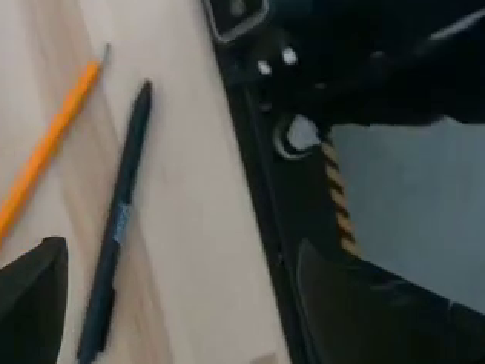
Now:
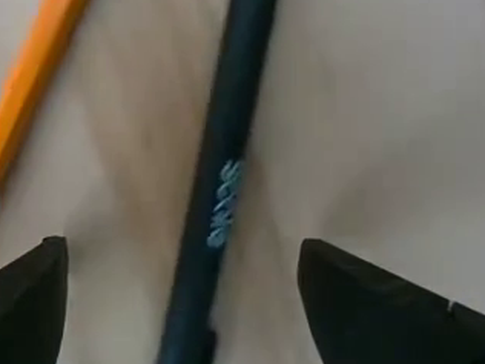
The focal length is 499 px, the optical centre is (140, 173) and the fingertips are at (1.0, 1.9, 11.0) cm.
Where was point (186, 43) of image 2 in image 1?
[106, 155]
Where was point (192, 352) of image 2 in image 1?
[104, 300]
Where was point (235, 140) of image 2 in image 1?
[127, 191]
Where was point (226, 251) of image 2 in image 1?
[121, 248]
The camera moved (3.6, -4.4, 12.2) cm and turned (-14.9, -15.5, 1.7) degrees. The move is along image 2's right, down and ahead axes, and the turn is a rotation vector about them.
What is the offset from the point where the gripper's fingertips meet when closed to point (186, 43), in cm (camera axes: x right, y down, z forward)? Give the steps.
Match in image 1: (106, 155)
Lens distortion: small
With the camera's turn undone = (106, 155) rotated by (14.9, 15.5, -1.7) degrees = (242, 17)
Disparity in x = 242 − 186 = 56 px
Pixels from centre = 242 − 140 = 102 px
Depth = (focal length × move right − pixels from centre × move ahead) / disparity = (499 × 3.6 − 102 × 12.2) / 56 = (1796.4 − 1244.4) / 56 = 552 / 56 = 9.9 cm
Right of the camera = (x − centre x) × depth / focal length = (186 − 140) × 9.9 / 499 = 0.9 cm
Down from the camera = (y − centre y) × depth / focal length = (43 − 173) × 9.9 / 499 = -2.6 cm
Offset = (right, down, depth) − fingertips = (0.9, -2.6, 9.9) − (1.0, 1.9, 11.0) = (-0.1, -4.5, -1.1) cm
Would closing now pinch that exact spot? no
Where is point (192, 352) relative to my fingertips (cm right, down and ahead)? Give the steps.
Match in image 1: (104, 300)
Lens distortion: small
With the camera's turn undone = (104, 300) rotated by (14.9, 15.5, -1.7) degrees = (242, 167)
Disparity in y = 167 − 352 = -185 px
Pixels from centre = 167 − 173 = -6 px
Depth = (focal length × move down − pixels from centre × move ahead) / disparity = (499 × (-4.4) − (-6) × 12.2) / (-185) = (-2195.6 − (-73.2)) / (-185) = -2122.4 / (-185) = 11.5 cm
Right of the camera = (x − centre x) × depth / focal length = (192 − 140) × 11.5 / 499 = 1.2 cm
Down from the camera = (y − centre y) × depth / focal length = (352 − 173) × 11.5 / 499 = 4.1 cm
Offset = (right, down, depth) − fingertips = (1.2, 4.1, 11.5) − (1.0, 1.9, 11.0) = (0.2, 2.2, 0.5) cm
Would closing now pinch that exact spot? no
